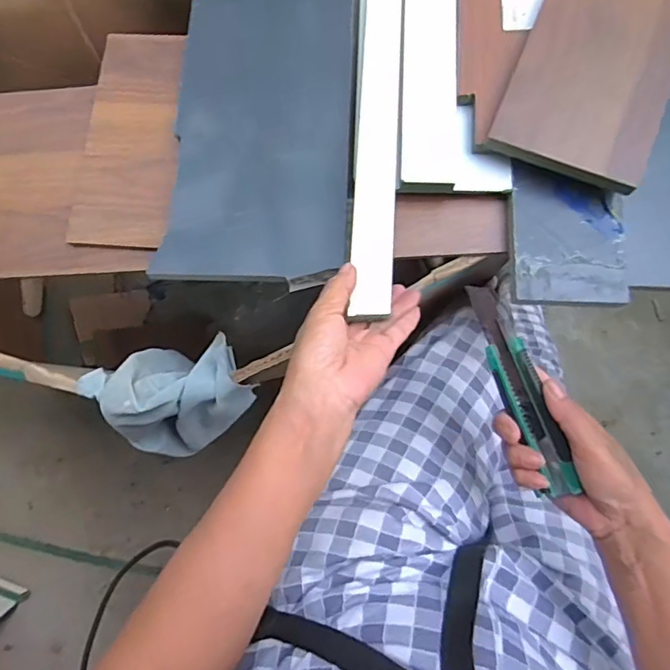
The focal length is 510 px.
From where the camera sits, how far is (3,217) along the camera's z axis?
503mm

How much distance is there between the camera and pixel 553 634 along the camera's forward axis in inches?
16.67

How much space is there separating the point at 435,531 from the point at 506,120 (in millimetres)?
359

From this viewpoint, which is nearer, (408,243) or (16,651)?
(408,243)

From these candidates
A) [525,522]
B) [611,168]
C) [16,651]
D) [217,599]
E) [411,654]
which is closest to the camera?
[217,599]

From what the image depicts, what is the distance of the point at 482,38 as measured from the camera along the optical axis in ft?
1.55

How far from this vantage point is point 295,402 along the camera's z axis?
321 mm

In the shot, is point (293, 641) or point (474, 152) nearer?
point (293, 641)

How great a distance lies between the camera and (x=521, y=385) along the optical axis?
0.40m

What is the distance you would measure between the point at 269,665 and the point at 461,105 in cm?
48.5

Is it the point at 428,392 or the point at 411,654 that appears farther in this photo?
the point at 428,392

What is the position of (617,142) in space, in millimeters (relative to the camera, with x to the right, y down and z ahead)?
(235, -162, 422)

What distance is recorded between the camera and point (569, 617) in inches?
17.41

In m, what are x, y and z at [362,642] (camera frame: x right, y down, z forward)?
(0.018, 0.210, 0.366)

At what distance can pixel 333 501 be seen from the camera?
1.482 ft

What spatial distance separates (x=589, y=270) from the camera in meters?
0.45

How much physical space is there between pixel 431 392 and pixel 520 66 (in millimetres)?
316

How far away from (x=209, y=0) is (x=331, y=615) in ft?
1.90

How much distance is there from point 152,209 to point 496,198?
33.1 cm

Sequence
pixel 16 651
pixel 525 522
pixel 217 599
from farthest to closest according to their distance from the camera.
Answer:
pixel 16 651
pixel 525 522
pixel 217 599

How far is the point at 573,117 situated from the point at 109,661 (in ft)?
1.69

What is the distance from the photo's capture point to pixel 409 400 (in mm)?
519

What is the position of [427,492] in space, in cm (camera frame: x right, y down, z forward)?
(8.0, 13.5, 45.3)
